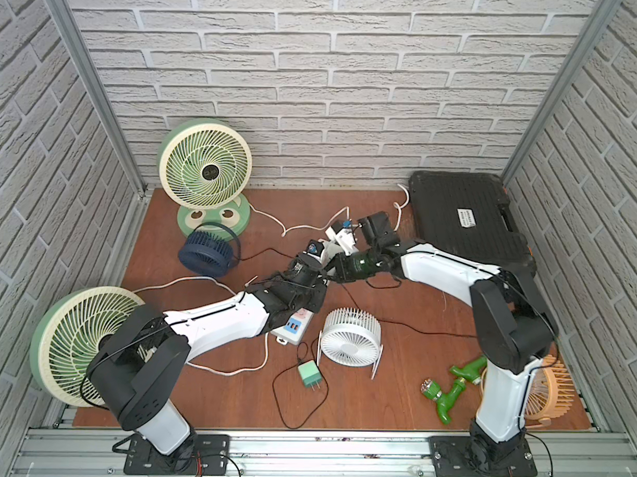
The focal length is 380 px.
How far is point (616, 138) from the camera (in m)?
0.807
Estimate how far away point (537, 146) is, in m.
1.085
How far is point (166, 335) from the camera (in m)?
0.486
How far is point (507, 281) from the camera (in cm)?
56.2
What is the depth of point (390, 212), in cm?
112.3
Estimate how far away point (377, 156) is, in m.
1.174
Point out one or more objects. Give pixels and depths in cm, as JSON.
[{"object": "green usb charger", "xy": [309, 368], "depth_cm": 85.0}, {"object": "small white desk fan", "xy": [351, 336], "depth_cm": 78.7}, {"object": "small navy blue fan", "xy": [201, 253], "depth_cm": 92.2}, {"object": "black usb cable", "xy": [297, 365], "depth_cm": 84.9}, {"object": "black tool case", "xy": [470, 211], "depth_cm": 107.7}, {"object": "white fan cable", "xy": [161, 282], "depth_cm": 101.0}]
